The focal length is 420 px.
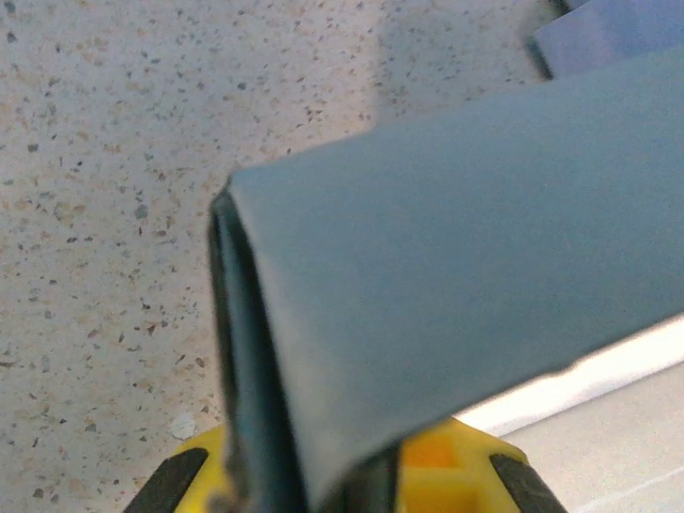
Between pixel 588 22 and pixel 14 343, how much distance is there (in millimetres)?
274

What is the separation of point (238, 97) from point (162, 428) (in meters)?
0.120

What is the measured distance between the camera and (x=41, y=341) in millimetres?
124

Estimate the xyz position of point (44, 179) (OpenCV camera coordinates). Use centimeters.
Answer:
(-9.6, -2.5, 13.3)

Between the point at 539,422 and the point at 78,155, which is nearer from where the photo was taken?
the point at 78,155

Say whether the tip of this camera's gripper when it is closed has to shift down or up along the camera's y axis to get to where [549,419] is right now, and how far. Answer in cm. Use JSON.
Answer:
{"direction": "down", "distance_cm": 3.1}

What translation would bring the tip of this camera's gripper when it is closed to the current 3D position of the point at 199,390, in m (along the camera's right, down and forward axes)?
(-0.047, 0.009, 0.041)

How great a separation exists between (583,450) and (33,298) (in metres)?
0.204

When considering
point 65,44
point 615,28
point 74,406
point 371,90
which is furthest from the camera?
point 615,28

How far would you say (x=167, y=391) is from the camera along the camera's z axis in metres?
0.131

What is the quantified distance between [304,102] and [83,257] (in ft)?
0.325

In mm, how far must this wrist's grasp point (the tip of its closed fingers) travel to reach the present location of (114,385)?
79

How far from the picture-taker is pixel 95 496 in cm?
11.9

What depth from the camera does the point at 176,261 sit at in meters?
0.140

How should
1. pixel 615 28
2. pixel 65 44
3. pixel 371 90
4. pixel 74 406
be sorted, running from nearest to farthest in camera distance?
pixel 74 406
pixel 65 44
pixel 371 90
pixel 615 28

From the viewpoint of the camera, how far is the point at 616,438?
0.168m

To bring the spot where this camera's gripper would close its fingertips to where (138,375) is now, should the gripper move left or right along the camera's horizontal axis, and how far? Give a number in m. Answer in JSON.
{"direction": "left", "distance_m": 0.065}

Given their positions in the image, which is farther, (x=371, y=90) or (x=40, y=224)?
(x=371, y=90)

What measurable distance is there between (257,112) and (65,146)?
0.067m

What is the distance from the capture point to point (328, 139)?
169 millimetres

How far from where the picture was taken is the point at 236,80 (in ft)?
0.531

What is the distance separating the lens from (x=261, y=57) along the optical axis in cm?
16.7

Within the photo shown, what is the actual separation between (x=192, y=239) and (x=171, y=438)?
64mm

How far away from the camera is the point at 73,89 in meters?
0.142

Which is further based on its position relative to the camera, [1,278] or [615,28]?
[615,28]

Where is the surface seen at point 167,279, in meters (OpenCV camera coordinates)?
(-0.058, 0.008, 0.138)

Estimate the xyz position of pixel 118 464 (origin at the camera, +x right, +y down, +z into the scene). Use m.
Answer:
(-0.067, 0.062, 0.123)
